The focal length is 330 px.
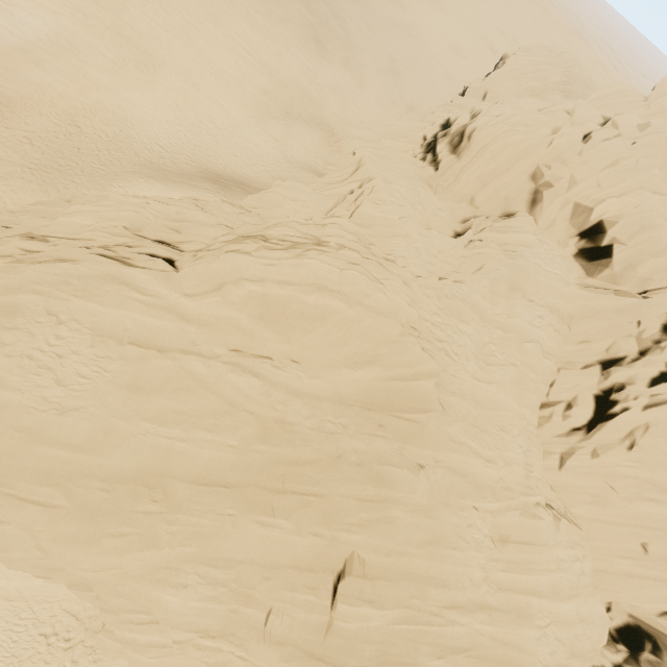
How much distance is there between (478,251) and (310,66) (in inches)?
1405

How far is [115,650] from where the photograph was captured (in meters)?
16.5

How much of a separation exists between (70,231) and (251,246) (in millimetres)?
10076

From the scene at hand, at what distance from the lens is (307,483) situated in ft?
43.3

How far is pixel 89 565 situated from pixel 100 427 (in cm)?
688

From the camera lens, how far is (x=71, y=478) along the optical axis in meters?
11.3

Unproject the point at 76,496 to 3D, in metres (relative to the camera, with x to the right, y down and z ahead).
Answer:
(-8.82, 5.60, 11.45)

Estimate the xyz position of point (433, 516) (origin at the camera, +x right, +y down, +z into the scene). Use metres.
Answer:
(3.88, 7.13, 12.99)

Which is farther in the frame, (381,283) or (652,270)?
(652,270)

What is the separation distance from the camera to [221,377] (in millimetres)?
12625

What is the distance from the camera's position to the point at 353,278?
1173cm

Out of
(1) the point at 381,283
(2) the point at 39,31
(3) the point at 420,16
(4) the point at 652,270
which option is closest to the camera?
(1) the point at 381,283

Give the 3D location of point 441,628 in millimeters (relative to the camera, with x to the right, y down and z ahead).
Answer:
(4086, 11192, 12633)

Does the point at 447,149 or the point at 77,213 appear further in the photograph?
the point at 447,149

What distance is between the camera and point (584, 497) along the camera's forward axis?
16172mm

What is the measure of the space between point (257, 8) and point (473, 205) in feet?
113

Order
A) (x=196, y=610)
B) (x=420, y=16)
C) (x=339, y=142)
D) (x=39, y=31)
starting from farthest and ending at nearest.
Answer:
1. (x=420, y=16)
2. (x=339, y=142)
3. (x=39, y=31)
4. (x=196, y=610)

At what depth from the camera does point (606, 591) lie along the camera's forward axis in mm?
16484

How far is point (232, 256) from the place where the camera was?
39.5ft

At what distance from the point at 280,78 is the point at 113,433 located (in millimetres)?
39470

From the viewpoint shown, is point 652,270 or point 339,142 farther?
point 339,142

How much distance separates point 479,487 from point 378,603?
20.0 ft

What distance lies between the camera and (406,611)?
42.4ft
